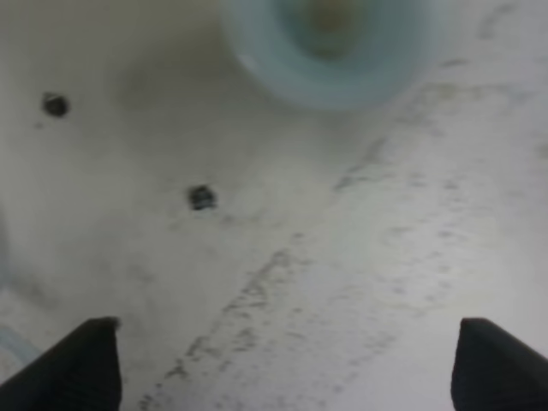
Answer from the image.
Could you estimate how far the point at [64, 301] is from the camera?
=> 8.5 inches
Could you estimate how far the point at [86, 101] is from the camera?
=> 7.5 inches
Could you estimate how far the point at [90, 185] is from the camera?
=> 7.9 inches
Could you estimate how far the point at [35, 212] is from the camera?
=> 8.1 inches
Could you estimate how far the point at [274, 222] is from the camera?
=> 7.8 inches
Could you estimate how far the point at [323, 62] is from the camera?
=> 7.1 inches
